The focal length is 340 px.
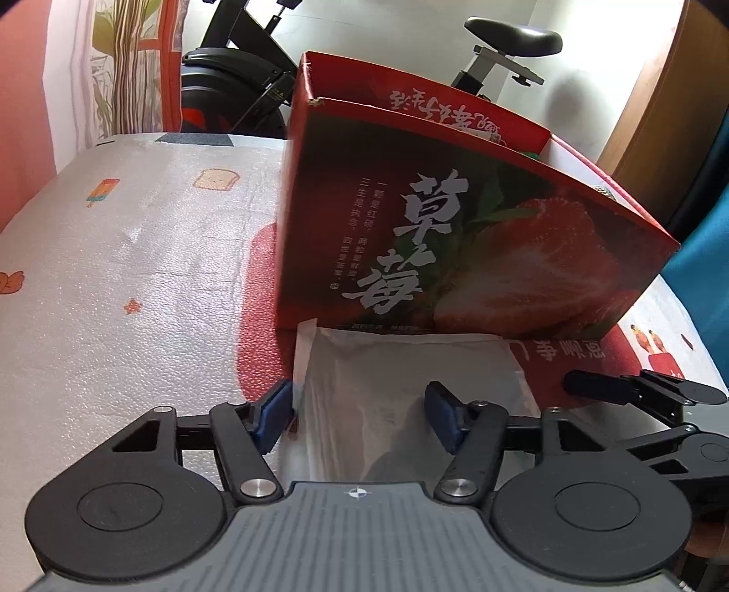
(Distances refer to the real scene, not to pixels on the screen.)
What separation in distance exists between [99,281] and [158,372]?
0.09 m

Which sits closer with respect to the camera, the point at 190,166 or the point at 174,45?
the point at 190,166

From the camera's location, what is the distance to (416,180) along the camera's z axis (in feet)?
0.43

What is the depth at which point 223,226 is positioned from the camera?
245 mm

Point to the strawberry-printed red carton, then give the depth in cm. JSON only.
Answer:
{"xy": [479, 254], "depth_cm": 16.8}

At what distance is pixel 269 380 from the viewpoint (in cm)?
17.0

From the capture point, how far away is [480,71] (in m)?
0.64

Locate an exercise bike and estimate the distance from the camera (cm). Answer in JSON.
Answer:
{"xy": [255, 82], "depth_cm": 60.9}

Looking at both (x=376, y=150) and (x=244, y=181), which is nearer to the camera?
(x=376, y=150)

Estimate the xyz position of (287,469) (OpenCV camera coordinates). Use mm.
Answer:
(-31, 71, 135)

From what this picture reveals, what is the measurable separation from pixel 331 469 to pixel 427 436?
5.0 cm

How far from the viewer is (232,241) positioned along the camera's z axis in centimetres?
23.7

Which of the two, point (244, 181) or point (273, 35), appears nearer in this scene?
point (244, 181)

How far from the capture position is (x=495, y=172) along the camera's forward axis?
13.2 cm

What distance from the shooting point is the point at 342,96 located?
0.941 ft

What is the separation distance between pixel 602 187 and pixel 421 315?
0.843ft

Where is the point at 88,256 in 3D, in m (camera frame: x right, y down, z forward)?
(-0.195, -0.037, 0.187)

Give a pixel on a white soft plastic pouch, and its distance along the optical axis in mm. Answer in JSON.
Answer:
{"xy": [410, 387], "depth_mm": 174}

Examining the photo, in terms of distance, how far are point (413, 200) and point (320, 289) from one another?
0.07 metres

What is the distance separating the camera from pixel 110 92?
11.57 inches

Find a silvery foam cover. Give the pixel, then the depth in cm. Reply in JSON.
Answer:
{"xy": [136, 273], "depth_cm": 19.0}
